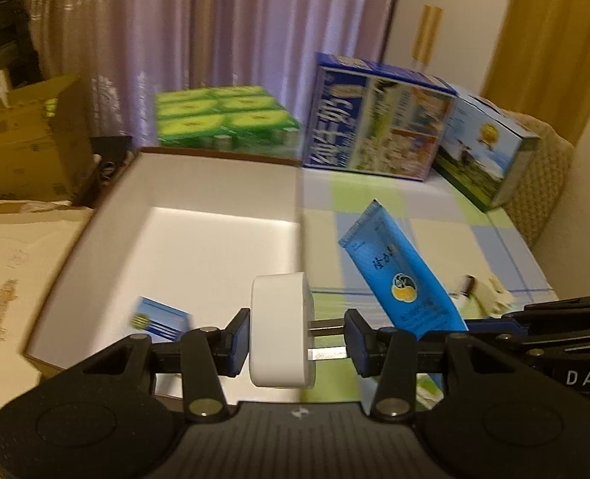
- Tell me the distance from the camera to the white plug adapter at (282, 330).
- 13.2 centimeters
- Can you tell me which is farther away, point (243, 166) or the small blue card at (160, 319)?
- Point (243, 166)
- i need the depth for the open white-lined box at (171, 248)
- 44.6 centimeters
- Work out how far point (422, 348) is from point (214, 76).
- 154.5 centimeters
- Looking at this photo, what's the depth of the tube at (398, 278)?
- 17.0 centimeters
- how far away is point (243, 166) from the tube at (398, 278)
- 33.4 centimeters
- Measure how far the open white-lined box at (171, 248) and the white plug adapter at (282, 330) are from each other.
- 36.2 centimeters
